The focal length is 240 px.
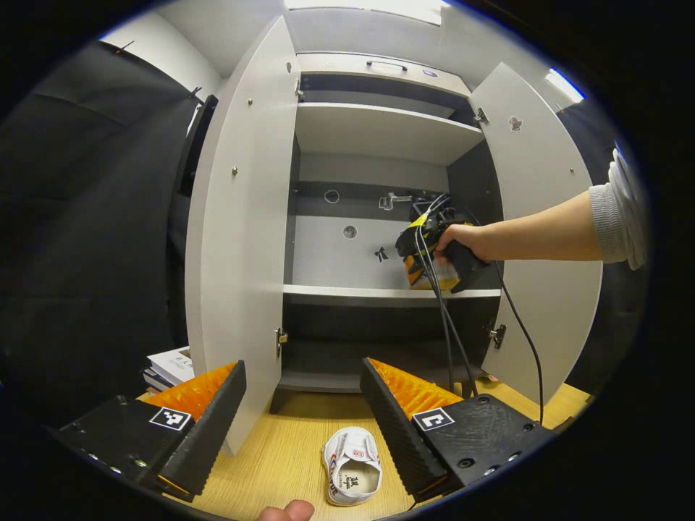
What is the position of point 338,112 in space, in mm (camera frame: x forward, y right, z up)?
(500, -6, 447)

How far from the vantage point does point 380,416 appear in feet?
0.336

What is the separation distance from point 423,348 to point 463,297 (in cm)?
28.7

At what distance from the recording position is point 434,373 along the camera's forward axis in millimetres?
468

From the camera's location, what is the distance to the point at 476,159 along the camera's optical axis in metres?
0.564

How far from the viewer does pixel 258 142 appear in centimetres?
25.7

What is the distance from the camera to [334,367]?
19.63 inches

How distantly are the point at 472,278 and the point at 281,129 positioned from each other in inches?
17.96

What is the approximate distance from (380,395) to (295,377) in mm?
400

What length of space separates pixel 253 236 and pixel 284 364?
0.379m

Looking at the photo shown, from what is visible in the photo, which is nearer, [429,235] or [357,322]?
[429,235]

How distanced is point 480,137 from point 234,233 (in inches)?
27.61

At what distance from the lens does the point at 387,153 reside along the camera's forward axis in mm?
725

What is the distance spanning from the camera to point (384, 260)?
0.752 meters

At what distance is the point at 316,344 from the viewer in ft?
2.073

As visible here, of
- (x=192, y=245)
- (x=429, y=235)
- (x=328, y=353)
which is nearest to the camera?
(x=192, y=245)

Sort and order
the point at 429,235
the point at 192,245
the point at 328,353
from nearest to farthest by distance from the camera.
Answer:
the point at 192,245
the point at 429,235
the point at 328,353

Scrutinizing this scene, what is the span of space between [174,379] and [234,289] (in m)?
0.387

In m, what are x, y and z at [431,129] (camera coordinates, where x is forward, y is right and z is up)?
(0.537, 0.258, 0.421)

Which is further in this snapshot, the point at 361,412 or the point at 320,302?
the point at 320,302

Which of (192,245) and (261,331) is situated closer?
(192,245)

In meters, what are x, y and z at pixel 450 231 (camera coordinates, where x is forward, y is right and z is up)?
(0.367, 0.178, 0.056)

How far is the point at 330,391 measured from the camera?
16.04 inches
